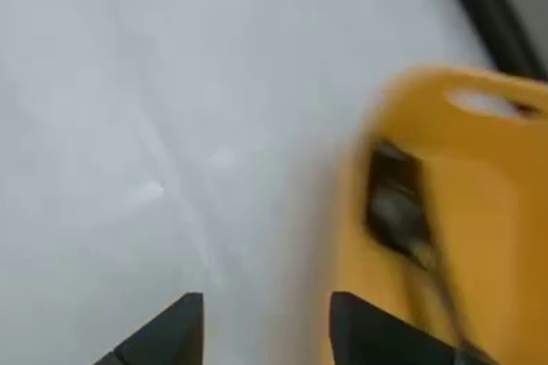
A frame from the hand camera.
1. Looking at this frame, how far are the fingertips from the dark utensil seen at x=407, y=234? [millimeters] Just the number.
190
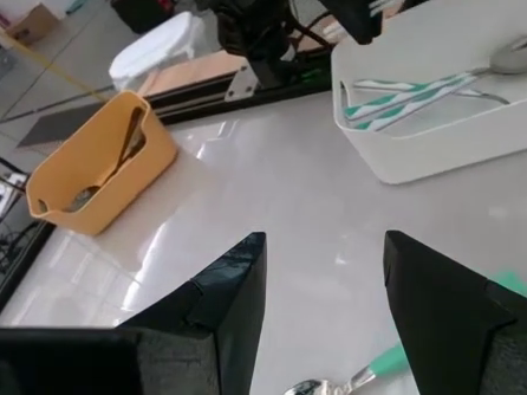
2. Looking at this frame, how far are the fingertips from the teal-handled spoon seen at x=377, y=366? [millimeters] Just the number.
189
